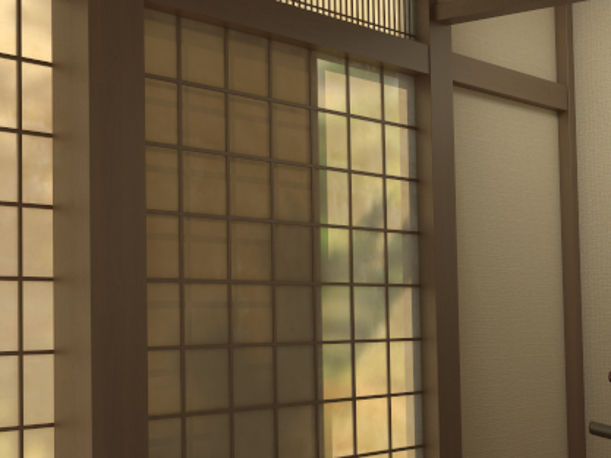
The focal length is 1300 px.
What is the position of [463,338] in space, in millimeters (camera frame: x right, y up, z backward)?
(775, -540, -6336)

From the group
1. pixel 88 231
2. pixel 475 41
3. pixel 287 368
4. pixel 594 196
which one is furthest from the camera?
pixel 594 196

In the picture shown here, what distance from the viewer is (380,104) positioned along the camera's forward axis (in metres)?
5.97

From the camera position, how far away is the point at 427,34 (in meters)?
6.15

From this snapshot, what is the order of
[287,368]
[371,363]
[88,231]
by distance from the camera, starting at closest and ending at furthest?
1. [88,231]
2. [287,368]
3. [371,363]

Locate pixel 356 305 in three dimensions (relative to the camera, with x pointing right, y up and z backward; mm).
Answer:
(227, -336, -5740)

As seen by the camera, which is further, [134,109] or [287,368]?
[287,368]

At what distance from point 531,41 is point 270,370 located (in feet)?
8.99

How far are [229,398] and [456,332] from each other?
4.84ft

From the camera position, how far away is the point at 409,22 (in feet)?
20.3

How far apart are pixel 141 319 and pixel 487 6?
2.36 m

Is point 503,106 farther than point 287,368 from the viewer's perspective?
Yes

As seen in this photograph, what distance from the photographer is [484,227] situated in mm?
6547

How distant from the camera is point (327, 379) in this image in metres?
5.55

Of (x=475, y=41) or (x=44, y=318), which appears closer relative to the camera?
(x=44, y=318)

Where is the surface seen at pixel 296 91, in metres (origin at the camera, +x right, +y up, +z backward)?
(-0.03, 0.58, -5.52)

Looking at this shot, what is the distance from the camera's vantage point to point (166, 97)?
4.95 m

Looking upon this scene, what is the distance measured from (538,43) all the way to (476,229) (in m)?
1.27

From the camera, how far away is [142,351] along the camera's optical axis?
4.65 metres

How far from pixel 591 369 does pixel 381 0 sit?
2.45 metres

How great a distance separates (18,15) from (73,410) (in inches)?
53.4

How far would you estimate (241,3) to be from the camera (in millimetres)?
5162

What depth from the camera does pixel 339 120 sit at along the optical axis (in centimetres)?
573
